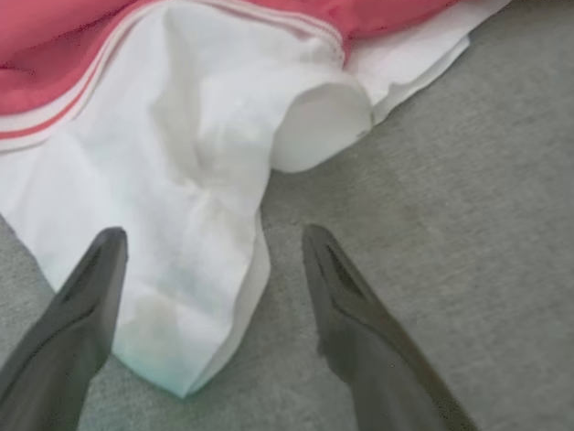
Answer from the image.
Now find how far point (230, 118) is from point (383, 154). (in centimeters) It's about 4.9 cm.
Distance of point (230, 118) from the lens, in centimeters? The camera is 11.8 cm from point (230, 118).
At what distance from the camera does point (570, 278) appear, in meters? Approximately 0.119 m.
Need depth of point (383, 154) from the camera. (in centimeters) I'd estimate 14.0 cm.
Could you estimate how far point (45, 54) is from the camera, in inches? About 6.0 in from the camera.
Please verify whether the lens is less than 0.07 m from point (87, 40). Nope.
